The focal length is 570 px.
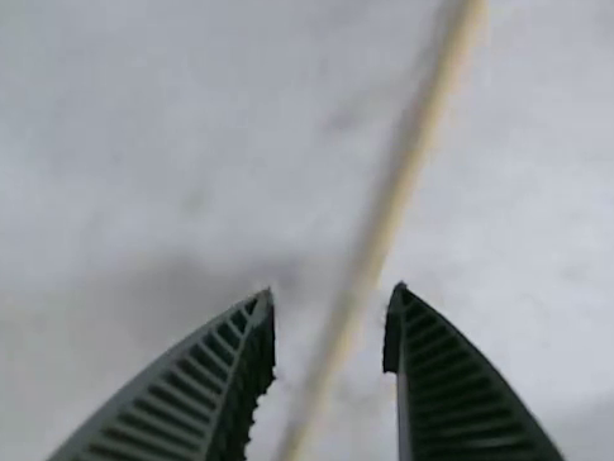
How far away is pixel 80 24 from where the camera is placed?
0.13 metres

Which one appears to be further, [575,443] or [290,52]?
[575,443]

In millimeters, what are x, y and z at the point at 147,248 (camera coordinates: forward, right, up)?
(153, -43, -5)

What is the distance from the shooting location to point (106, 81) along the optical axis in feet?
0.43

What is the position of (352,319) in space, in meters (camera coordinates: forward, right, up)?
(0.165, 0.013, -0.026)

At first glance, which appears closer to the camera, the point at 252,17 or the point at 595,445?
the point at 252,17

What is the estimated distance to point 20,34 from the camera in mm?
127

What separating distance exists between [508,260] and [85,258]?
11.4 cm

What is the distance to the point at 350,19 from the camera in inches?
4.96

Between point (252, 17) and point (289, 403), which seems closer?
point (252, 17)

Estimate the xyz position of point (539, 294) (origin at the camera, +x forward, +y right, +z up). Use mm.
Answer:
(161, 65, -18)

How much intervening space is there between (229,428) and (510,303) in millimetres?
98

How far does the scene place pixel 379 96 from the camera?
5.32 inches

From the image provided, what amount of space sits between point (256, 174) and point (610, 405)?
132 millimetres

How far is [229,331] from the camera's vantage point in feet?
0.38

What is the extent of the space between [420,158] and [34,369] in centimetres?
12.6

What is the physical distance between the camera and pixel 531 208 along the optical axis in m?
0.15

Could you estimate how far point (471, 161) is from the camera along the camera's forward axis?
5.65 inches

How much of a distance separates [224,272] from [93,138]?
49 millimetres

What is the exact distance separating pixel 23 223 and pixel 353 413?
11.1cm

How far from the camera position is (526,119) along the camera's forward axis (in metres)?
0.14
